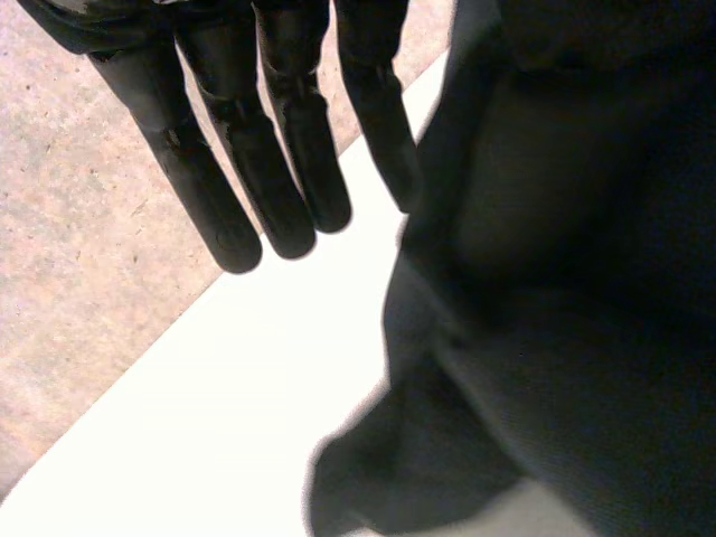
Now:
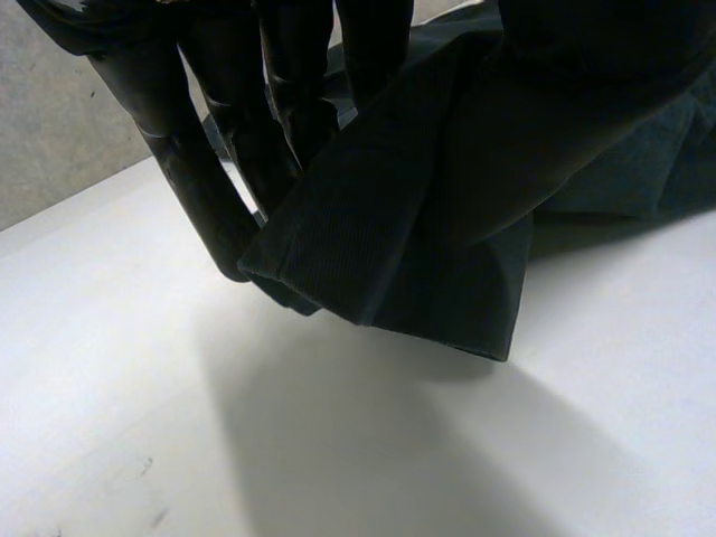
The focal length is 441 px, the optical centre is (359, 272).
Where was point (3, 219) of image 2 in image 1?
[88, 398]
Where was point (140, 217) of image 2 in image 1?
[208, 377]
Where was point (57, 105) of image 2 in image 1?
[108, 281]
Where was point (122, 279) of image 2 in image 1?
[209, 463]
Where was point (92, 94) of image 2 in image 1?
[135, 259]
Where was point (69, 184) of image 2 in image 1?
[136, 346]
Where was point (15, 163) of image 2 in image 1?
[85, 345]
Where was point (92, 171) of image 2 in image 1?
[153, 328]
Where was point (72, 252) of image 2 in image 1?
[155, 430]
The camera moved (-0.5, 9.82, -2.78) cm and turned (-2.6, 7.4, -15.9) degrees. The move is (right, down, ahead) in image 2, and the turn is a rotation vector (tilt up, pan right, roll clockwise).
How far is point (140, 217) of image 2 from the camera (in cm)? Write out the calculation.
Match in image 1: (208, 377)
Lens distortion: small
Corrected for the turn = (208, 377) rotated by (2.6, -7.4, 15.9) degrees = (121, 306)
Disparity in y = 306 - 217 = 89 px
Pixels from centre = 306 - 272 = 34 px
Depth = (focal length * move down - pixels from centre * move ahead) / disparity = (441 * 9.82 - 34 * (-2.78)) / 89 = (4330.62 - (-94.52)) / 89 = 4425.14 / 89 = 49.7 cm
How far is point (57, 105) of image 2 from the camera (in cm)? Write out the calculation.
Match in image 1: (108, 281)
Lens distortion: small
Corrected for the turn = (108, 281) rotated by (2.6, -7.4, 15.9) degrees = (37, 177)
Disparity in y = 177 - 105 = 72 px
Pixels from centre = 177 - 272 = -95 px
Depth = (focal length * move down - pixels from centre * move ahead) / disparity = (441 * 9.82 - (-95) * (-2.78)) / 72 = (4330.62 - 264.1) / 72 = 4066.52 / 72 = 56.5 cm
